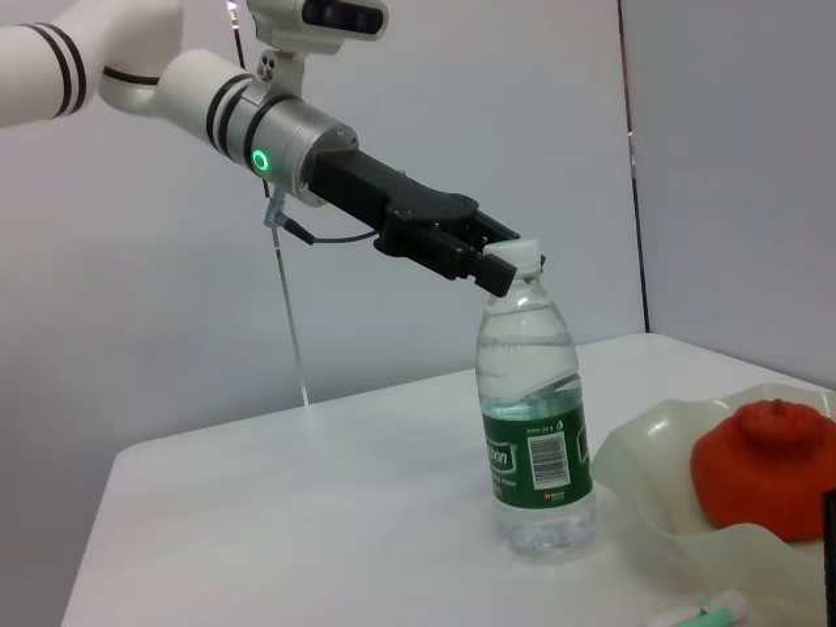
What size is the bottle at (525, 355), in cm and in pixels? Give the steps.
Real size ~ 18.6 cm
Edges: (509, 241), (554, 557)
Size in the image = sqrt((554 - 509)**2 + (557 - 241)**2) = 319 px
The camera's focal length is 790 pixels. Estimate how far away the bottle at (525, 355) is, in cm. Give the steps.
Depth = focal length * real size / size in the image = 790 * 18.6 / 319 = 46.1 cm
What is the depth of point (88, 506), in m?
0.820
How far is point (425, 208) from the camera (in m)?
0.453
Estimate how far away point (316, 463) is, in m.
0.670
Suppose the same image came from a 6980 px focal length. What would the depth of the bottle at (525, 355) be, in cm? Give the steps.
Depth = focal length * real size / size in the image = 6980 * 18.6 / 319 = 407.0 cm
